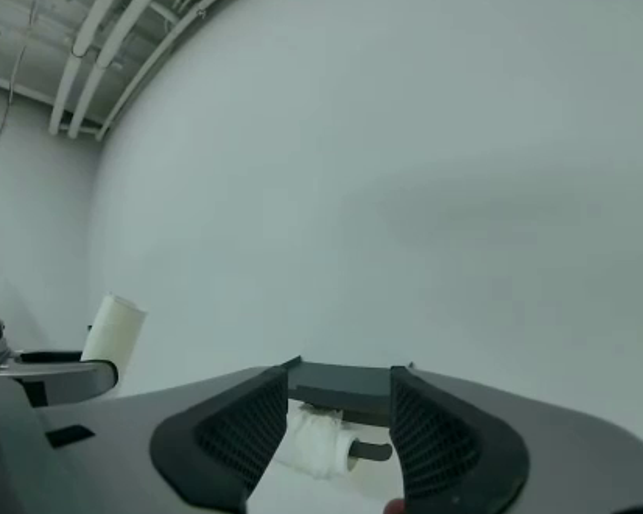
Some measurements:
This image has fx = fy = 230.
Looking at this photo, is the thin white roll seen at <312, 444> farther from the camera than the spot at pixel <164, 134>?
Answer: no
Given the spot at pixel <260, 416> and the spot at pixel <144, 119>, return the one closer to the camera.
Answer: spot at pixel <260, 416>
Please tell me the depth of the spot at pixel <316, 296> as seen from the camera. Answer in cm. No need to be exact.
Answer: 34
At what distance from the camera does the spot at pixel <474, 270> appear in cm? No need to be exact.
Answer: 24
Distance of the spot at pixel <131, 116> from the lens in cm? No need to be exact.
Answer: 119
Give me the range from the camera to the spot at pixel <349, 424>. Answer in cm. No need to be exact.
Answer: 30
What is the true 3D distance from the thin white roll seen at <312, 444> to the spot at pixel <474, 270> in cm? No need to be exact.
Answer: 29
